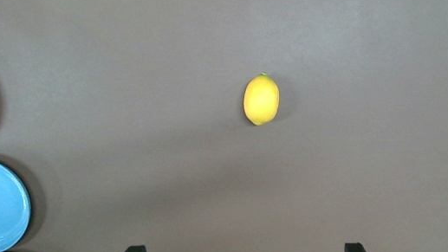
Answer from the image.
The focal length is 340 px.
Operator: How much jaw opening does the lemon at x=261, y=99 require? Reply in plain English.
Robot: The lemon at x=261, y=99 measures 63 mm across.
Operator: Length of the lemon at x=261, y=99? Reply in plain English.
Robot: The longest side of the lemon at x=261, y=99 is approximately 90 mm.
